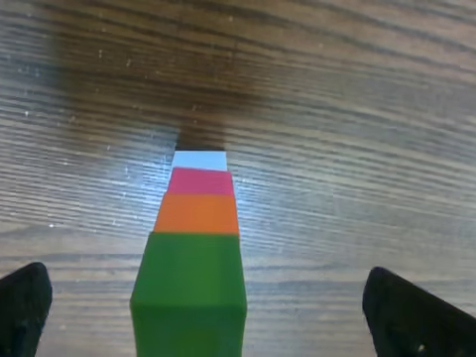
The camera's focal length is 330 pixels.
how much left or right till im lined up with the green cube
Left 0.3cm
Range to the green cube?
7.5cm
